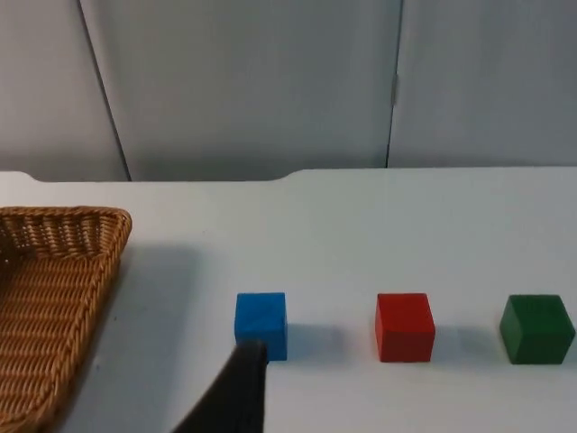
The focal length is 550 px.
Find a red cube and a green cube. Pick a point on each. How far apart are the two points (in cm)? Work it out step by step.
Red cube: at (404, 326), depth ≈ 49.9 cm
Green cube: at (537, 327), depth ≈ 49.5 cm
Gap in the image plane ≈ 11.7 cm
Depth gap = 49.9 − 49.5 = 0.4 cm
Straight-line distance = √(gap in the image plane² + depth gap²) = √(11.7² + 0.4²) = 11.7 cm
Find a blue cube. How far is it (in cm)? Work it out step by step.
Position in the image: (260, 324)
Opposite edges: (234, 327), (287, 327)
Size in the image = 287 − 234 = 53 px
Physical size ≈ 4.8 cm
Distance = focal length × physical size / size in the image = 550 × 4.8 / 53 = 49.8 cm
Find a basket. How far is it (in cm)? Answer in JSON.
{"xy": [62, 214], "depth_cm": 61.3}
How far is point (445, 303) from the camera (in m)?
0.58
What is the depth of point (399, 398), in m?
0.50
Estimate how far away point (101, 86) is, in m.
0.74
